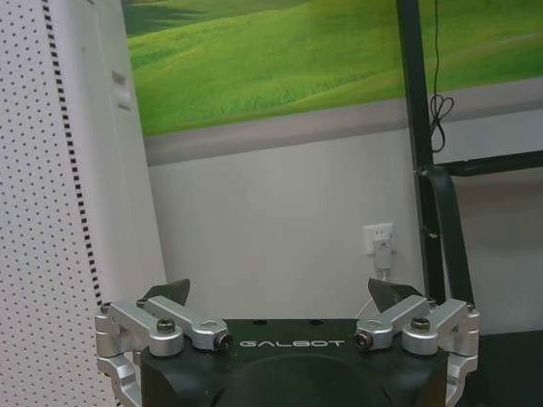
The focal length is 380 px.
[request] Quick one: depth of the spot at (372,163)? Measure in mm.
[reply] 1049 mm
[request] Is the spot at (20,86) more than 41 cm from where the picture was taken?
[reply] yep
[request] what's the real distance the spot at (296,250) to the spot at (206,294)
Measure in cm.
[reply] 29.2 cm
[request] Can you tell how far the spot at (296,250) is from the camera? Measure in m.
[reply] 1.083 m
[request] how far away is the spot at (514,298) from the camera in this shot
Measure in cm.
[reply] 109.1 cm
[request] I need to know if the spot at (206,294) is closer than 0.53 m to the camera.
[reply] nope
